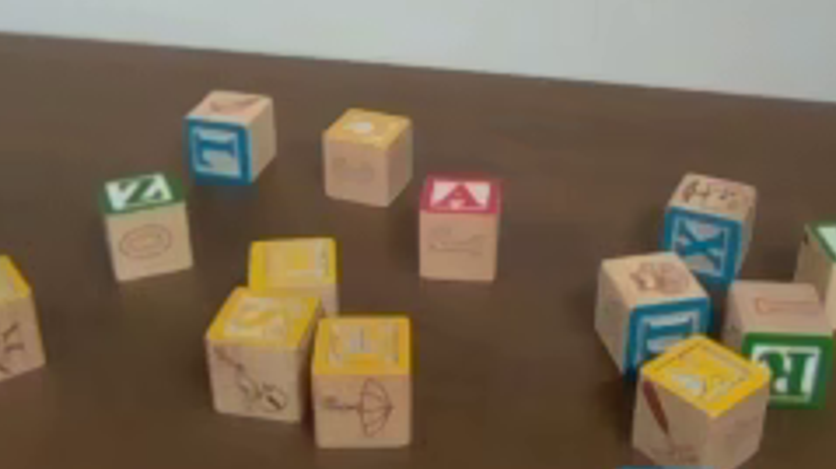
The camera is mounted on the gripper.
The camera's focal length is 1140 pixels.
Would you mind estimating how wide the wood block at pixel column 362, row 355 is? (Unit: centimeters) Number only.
3.0
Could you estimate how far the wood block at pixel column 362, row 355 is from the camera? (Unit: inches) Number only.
14.1
